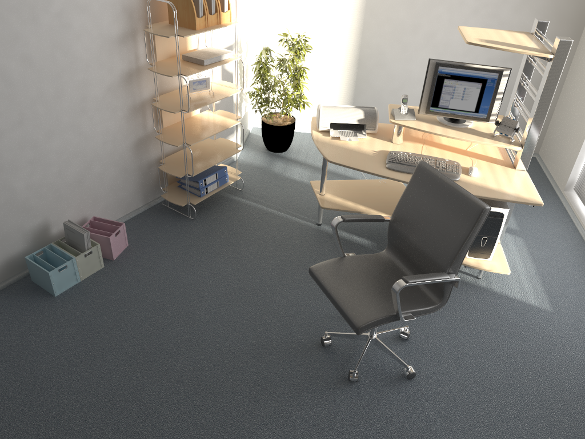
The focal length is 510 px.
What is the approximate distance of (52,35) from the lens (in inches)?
114

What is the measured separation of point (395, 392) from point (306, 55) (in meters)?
3.09

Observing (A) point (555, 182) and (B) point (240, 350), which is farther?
(A) point (555, 182)

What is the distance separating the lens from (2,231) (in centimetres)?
307

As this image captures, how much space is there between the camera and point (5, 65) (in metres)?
2.74

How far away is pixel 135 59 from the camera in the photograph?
344 centimetres

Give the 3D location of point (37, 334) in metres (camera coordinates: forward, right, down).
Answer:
(2.89, -1.46, 0.65)

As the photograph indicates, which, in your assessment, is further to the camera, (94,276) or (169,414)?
(94,276)

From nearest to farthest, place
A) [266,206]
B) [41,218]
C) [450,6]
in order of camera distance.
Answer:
[41,218], [266,206], [450,6]

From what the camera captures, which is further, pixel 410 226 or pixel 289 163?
pixel 289 163

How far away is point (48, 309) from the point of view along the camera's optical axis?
3058 millimetres

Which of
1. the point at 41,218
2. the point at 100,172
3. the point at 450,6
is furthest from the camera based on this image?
the point at 450,6

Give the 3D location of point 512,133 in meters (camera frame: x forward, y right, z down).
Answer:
(3.26, 1.42, -0.55)

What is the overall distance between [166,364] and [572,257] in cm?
300

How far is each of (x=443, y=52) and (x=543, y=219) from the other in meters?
1.80

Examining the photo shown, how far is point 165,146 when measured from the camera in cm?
398

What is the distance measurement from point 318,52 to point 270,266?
244cm

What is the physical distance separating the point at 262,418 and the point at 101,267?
1.57m

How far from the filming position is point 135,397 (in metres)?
2.58

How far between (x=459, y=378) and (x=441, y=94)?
71.2 inches

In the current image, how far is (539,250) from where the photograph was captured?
384cm

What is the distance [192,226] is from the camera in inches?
152

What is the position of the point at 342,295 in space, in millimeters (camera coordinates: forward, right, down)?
(2503, 247, 377)
